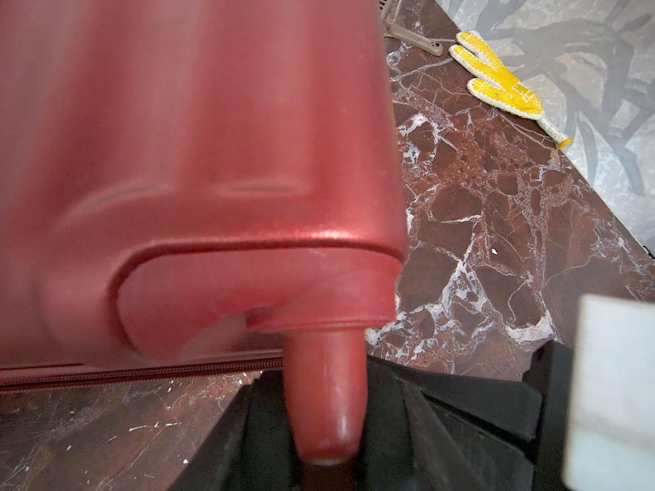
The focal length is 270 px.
Say the depth of the spot at (547, 462). Give it in meters. Answer: 0.096 m
Say the depth of the spot at (627, 100). Give it in meters. Answer: 0.376 m
Say the depth of the spot at (492, 270). Give it in meters. Answer: 0.334 m
Say the depth of the spot at (184, 16). Give it in meters. Answer: 0.076 m
Say the depth of the spot at (234, 43). Give it in meters. Answer: 0.075 m
Say the depth of the spot at (540, 72). Give it in meters. Answer: 0.450 m
